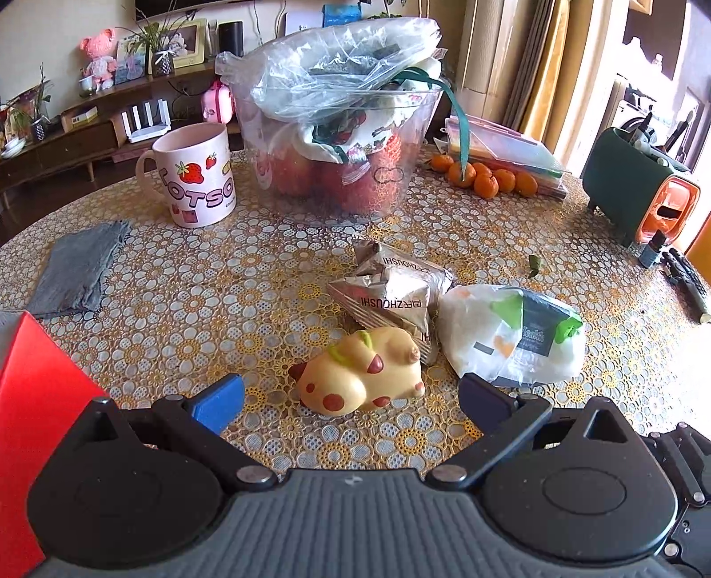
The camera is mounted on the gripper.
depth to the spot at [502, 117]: 136 cm
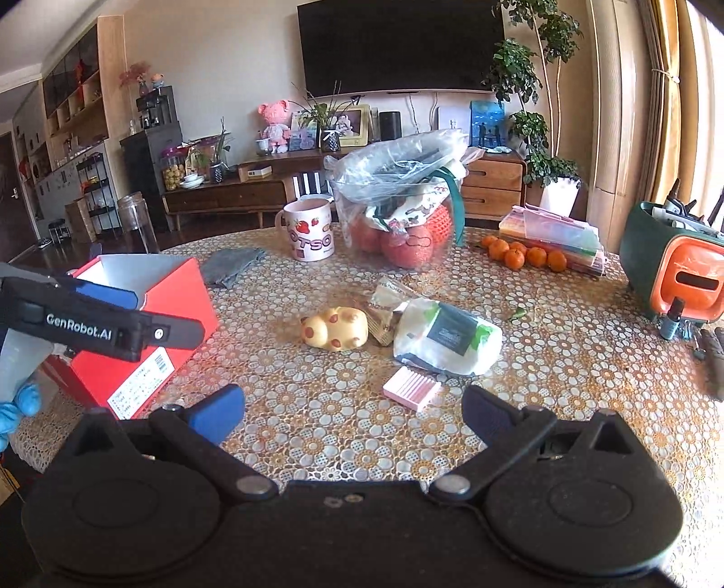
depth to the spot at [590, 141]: 130 cm
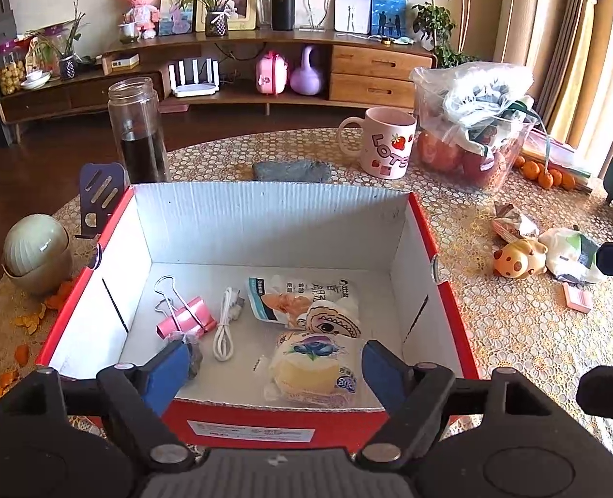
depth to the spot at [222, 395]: 28 cm
